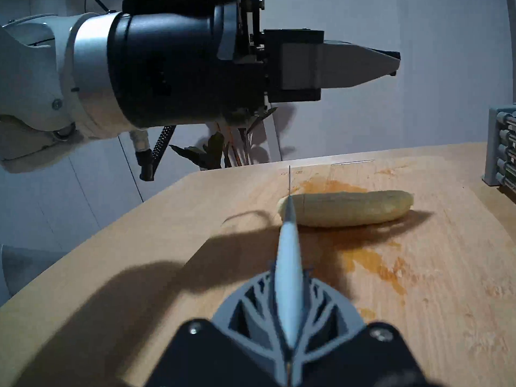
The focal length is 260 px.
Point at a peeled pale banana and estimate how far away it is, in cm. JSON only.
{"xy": [343, 208], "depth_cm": 21.6}
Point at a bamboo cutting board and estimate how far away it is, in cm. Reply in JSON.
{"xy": [441, 272], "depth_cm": 16.0}
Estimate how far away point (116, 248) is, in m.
0.316
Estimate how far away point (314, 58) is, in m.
0.140
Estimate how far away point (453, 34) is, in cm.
107.3
